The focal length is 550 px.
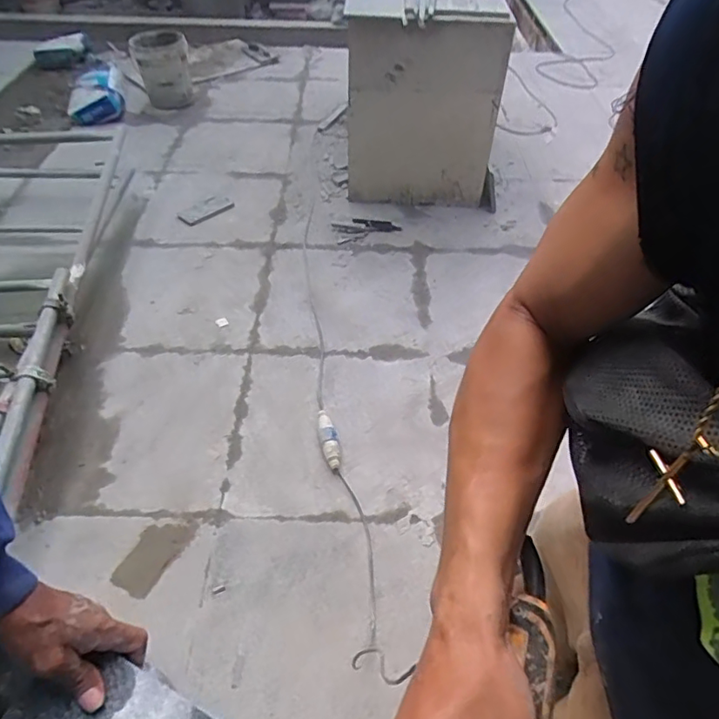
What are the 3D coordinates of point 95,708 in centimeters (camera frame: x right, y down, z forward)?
(-23.2, 30.7, 48.2)

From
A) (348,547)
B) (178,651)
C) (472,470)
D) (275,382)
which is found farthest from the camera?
(275,382)

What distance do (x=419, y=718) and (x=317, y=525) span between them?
1148 mm

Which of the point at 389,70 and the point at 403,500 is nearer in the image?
the point at 403,500

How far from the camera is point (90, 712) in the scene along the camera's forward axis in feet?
1.577

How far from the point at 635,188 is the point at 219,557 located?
1.283 meters

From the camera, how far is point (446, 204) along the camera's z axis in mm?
2253

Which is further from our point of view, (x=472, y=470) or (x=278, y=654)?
(x=278, y=654)

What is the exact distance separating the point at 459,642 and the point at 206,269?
1905 mm

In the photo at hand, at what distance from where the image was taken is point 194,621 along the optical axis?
1225 millimetres

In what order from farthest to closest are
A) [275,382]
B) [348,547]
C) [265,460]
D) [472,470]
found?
[275,382] > [265,460] > [348,547] > [472,470]

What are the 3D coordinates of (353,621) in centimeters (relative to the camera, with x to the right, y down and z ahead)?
(-1.3, 59.6, 124.4)

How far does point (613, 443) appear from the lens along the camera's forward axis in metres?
0.310

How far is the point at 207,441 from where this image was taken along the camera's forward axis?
156.2 centimetres

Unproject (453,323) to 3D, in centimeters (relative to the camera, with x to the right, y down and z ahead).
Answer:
(31.7, -12.1, 184.0)

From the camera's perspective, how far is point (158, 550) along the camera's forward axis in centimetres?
133.1

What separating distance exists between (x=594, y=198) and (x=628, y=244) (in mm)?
37

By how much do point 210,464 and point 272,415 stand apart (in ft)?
0.741

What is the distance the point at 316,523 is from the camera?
55.00 inches

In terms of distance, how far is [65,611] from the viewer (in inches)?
19.14

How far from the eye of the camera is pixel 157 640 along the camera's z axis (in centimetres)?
118.4

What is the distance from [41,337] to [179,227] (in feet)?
2.620

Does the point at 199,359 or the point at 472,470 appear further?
the point at 199,359
